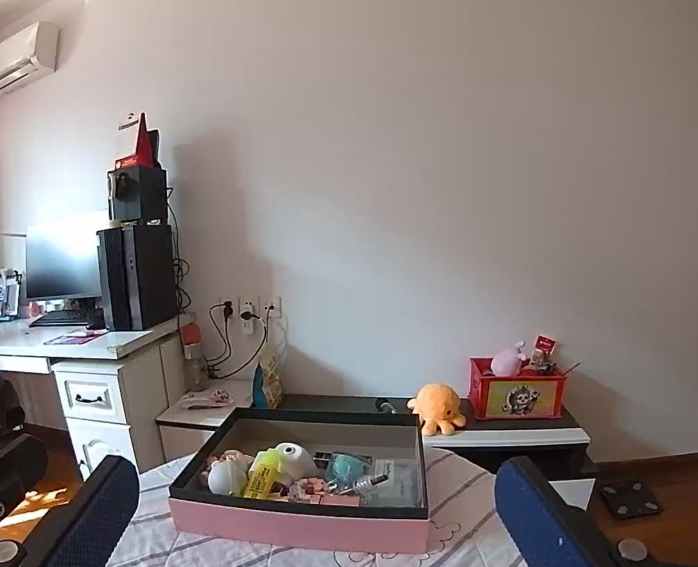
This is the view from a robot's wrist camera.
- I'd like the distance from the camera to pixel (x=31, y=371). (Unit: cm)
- Roughly 118.4 centimetres.
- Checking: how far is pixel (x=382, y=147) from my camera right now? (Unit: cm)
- Approximately 156.6 centimetres.
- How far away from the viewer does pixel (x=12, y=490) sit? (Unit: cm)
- It's about 9.3 centimetres away.
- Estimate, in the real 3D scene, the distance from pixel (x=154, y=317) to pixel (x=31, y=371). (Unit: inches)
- 20.3 inches or so.
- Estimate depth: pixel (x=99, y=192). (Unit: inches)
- 66.5 inches, roughly.
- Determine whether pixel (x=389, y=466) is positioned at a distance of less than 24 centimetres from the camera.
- No
